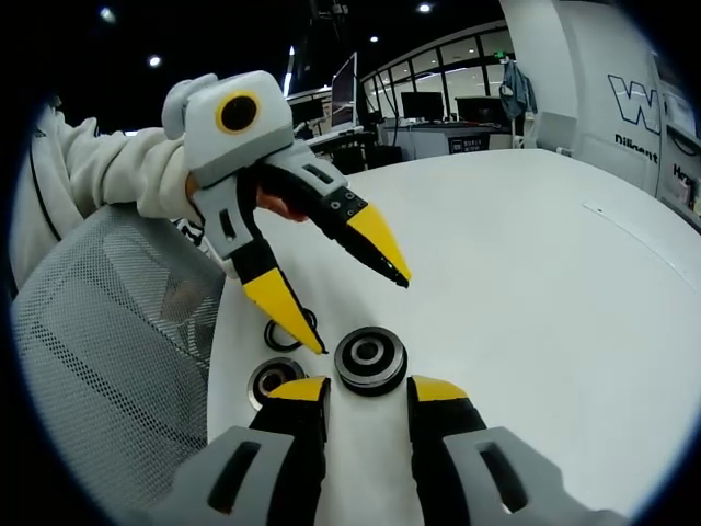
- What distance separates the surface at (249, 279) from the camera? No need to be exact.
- 106 mm
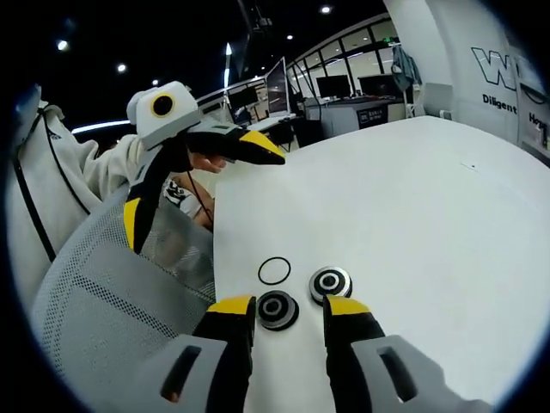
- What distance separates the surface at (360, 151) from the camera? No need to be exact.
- 457 mm
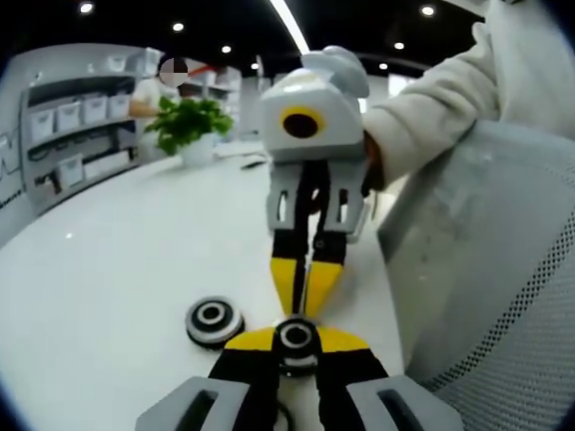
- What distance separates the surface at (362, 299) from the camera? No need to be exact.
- 164 mm
